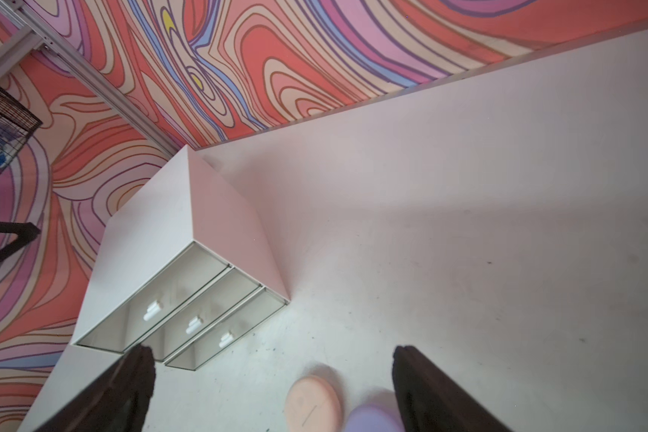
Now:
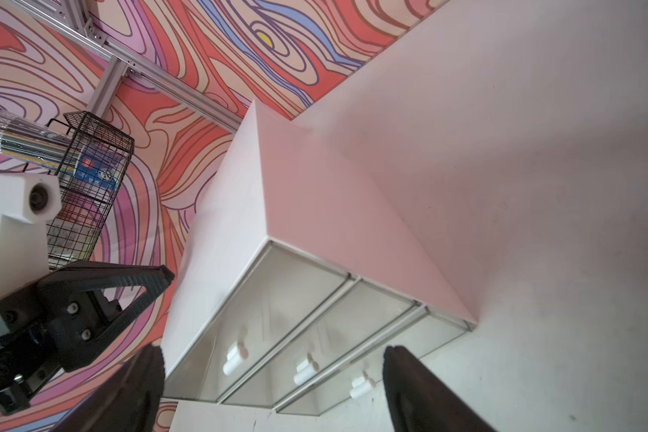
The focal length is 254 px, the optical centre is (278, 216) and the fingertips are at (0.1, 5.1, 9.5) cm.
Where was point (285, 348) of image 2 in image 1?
[185, 310]
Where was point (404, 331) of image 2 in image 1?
[252, 301]
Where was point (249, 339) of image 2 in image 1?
[163, 300]
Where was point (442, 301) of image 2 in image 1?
[274, 286]
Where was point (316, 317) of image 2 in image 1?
[205, 289]
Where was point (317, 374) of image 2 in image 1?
[201, 331]
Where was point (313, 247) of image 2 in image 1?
[217, 249]
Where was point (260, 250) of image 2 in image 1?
[186, 246]
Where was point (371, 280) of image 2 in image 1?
[240, 269]
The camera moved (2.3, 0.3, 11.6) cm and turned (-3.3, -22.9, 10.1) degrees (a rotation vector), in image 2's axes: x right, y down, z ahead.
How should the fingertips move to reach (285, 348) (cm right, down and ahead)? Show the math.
Match in image 1: (185, 310)
Lens distortion: small
Without the rotation = (185, 310) rotated by (3.3, 22.9, -10.1) degrees = (306, 295)
Parallax in y = 295 - 348 = -53 px
Pixels from centre = 295 - 216 = 79 px
Depth = (focal length * move down - pixels from centre * move ahead) / parallax = (254 * 0.3 - 79 * 11.6) / (-53) = (76.2 - 916.4) / (-53) = -840.2 / (-53) = 15.9 cm
Right of the camera ~ 0.5 cm
Down from the camera ~ 7.7 cm
From the fingertips = (right, down, depth) - fingertips = (0.5, 7.7, 15.9) - (0.1, 5.1, 9.5) = (0.4, 2.6, 6.4) cm
Would the fingertips close on that exact spot? no
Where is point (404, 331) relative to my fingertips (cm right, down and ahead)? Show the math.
Match in image 1: (252, 301)
Lens distortion: small
Without the rotation = (252, 301) rotated by (3.3, 22.9, -10.1) degrees = (370, 283)
Parallax in y = 283 - 331 = -48 px
Pixels from centre = 283 - 216 = 67 px
Depth = (focal length * move down - pixels from centre * move ahead) / parallax = (254 * 0.3 - 67 * 11.6) / (-48) = (76.2 - 777.2) / (-48) = -701 / (-48) = 14.6 cm
Right of the camera ~ 7.3 cm
Down from the camera ~ 6.2 cm
From the fingertips = (right, down, depth) - fingertips = (7.3, 6.2, 14.6) - (0.1, 5.1, 9.5) = (7.2, 1.1, 5.1) cm
Would the fingertips close on that exact spot? no
